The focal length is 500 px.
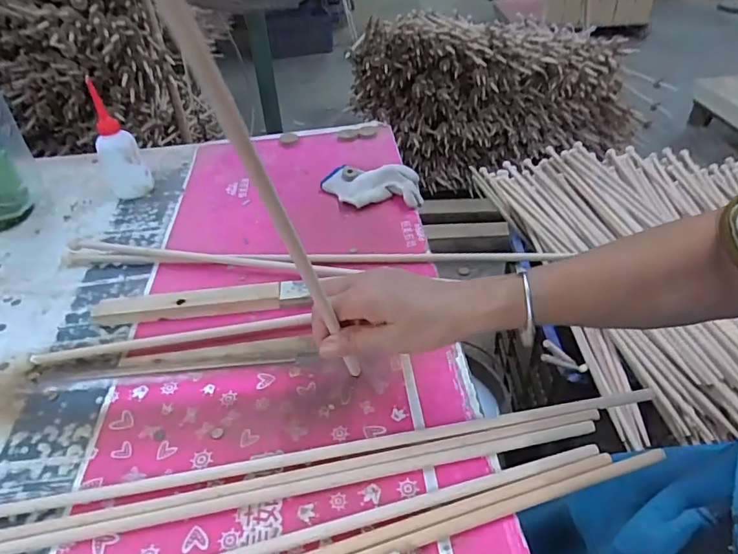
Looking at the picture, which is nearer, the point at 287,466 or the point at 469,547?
the point at 469,547

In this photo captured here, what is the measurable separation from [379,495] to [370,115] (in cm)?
139.1

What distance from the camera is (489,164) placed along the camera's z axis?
171.8cm

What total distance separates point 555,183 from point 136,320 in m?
0.907

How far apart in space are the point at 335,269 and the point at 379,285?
20.9 centimetres

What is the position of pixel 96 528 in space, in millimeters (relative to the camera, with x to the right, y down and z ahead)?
(-213, 196, 390)

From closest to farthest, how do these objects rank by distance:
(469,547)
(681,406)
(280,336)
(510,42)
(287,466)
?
(469,547), (287,466), (280,336), (681,406), (510,42)

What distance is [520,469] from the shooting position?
0.399m

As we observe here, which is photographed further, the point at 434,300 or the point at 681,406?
the point at 681,406

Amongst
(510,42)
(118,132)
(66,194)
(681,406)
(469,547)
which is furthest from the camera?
(510,42)

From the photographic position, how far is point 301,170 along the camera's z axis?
32.44 inches

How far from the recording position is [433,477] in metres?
0.406

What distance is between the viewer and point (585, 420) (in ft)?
1.407

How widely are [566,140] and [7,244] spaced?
5.025 ft

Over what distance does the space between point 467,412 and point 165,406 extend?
0.286 meters

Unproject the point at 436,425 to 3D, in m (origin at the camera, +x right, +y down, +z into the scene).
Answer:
(0.060, 0.130, 0.440)

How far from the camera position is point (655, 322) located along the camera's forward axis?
1.312 ft

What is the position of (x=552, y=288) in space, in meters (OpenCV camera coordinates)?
(0.141, 0.009, 0.386)

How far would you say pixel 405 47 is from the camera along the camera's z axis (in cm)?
148.0

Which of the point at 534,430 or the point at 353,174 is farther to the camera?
the point at 353,174

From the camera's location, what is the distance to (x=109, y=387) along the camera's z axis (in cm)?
50.3

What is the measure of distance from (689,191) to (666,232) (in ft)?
2.671

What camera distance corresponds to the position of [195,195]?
0.780m
